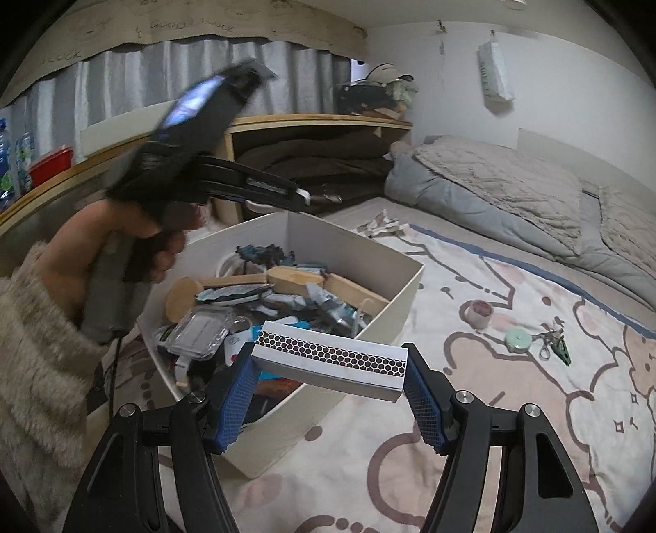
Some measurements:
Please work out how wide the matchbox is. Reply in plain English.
Something like 0.9 inches.
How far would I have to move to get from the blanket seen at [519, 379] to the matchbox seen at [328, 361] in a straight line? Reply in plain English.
Approximately 13.0 inches.
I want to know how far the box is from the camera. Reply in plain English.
Maybe 10.6 inches.
